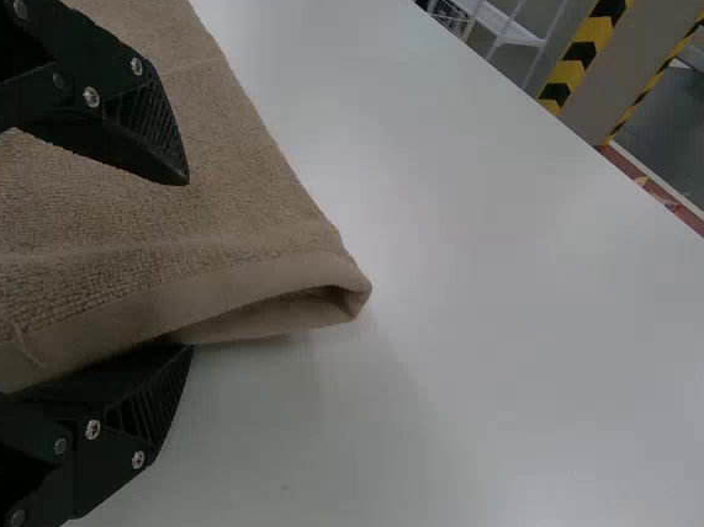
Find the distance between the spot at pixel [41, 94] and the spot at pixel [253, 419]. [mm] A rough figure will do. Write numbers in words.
one hundred twenty-eight millimetres
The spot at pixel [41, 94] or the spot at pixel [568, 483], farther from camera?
the spot at pixel [568, 483]
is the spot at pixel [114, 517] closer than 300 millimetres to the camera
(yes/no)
yes
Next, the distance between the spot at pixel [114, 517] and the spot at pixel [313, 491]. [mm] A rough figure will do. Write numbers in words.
sixty-four millimetres
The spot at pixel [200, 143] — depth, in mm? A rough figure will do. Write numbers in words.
two hundred seventy-one millimetres
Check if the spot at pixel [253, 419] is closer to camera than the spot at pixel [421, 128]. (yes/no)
yes
